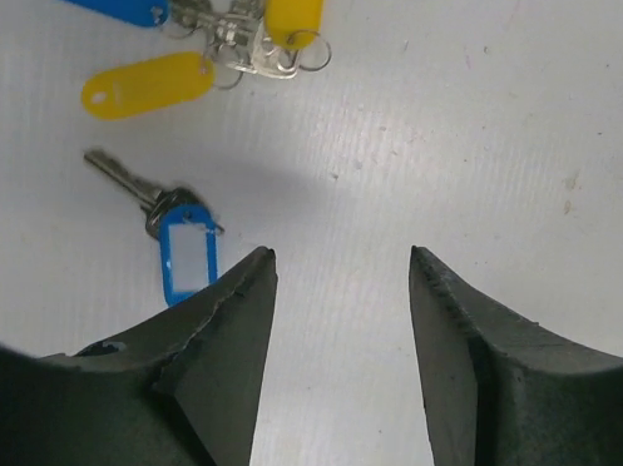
**Printing this photo line by line beginning at the top, would the yellow-tagged key at (130, 90) start printing later than the blue-tagged key at (181, 223)?**
no

**Turn the image upside down: which of the yellow-tagged key at (130, 90) or the blue-tagged key at (181, 223) would now appear lower?**
the yellow-tagged key

